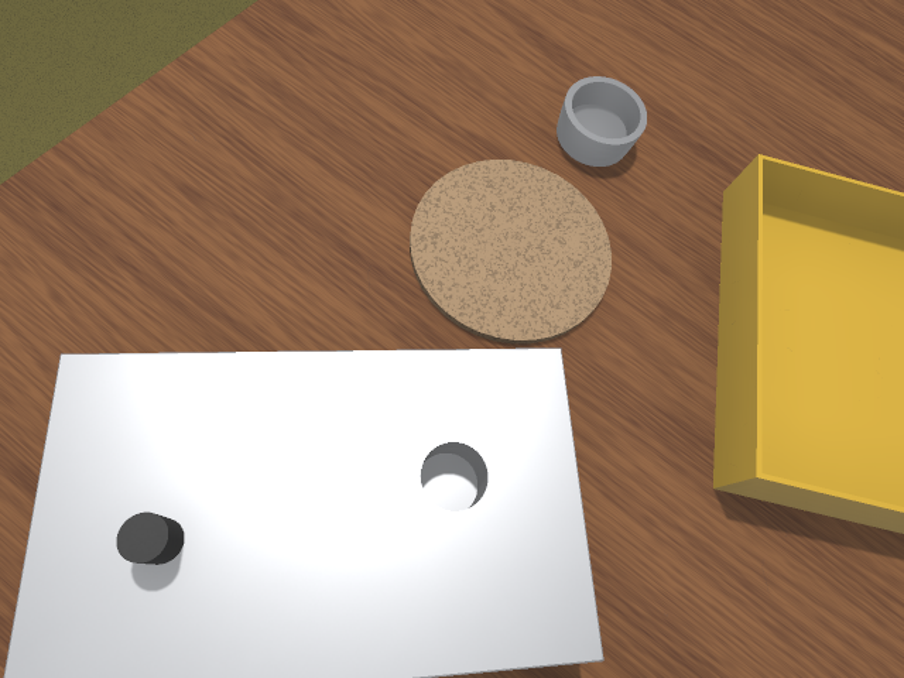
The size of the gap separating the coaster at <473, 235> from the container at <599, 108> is 0.6 inches.
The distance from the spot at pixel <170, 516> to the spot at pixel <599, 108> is 9.7 inches.
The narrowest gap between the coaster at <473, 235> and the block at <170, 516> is 0.5 inches.
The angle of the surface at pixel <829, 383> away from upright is 90 degrees.
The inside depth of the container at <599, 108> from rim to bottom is 0.5 inches.
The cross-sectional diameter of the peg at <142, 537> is 0.5 inches.
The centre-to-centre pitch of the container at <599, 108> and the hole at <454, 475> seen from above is 7.0 inches.
